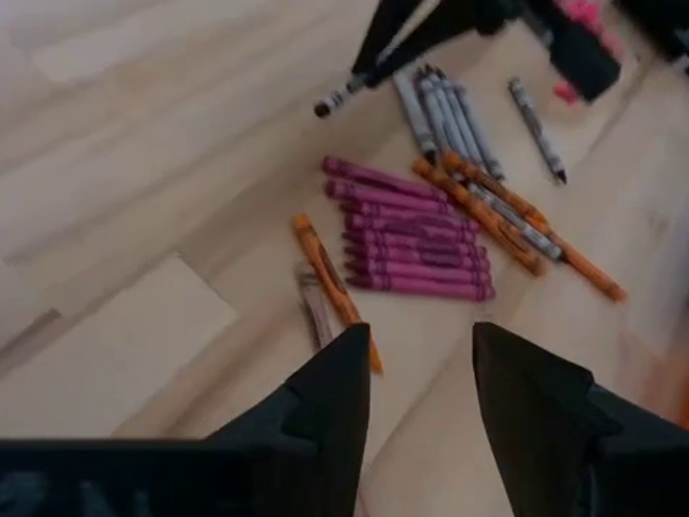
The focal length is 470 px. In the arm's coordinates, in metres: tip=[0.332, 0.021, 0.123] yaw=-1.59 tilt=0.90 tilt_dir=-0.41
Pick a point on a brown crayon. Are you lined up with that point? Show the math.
Brown crayon: pixel (505, 233)
Going straight down, the gripper lands at: (283, 421)
Gap right in the image ≈ 0.127 m
Gap up in the image ≈ 0.121 m
Image right, in the arm's axes = (cos(yaw), sin(yaw)) = (cos(-1.59), sin(-1.59)) = (-0.019, -1.000)
Image up, in the arm's axes = (-sin(yaw), cos(yaw)) = (1.000, -0.019)
Move = gap right · image right + gap up · image up = 0.127 · (-0.019, -1.000) + 0.121 · (1.000, -0.019) = (0.119, -0.129) m
Goal = tip + move = (0.332, 0.021) + (0.119, -0.129) = (0.451, -0.108) m
Distance to move = √(0.119² + (-0.129)²) = 0.176 m
Lined up (within 0.02 m)? 0.176 ≥ 0.02, so no
